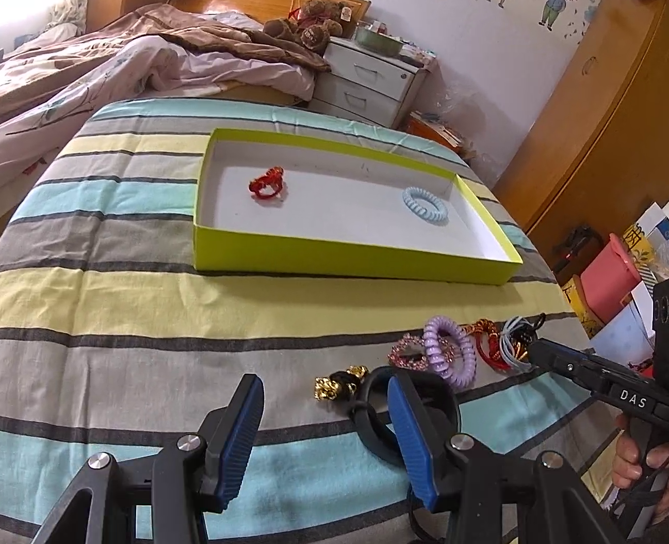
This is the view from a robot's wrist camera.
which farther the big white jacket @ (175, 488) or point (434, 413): Not in frame.
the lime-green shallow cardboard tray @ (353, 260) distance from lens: 8.1 inches.
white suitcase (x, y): Not visible.
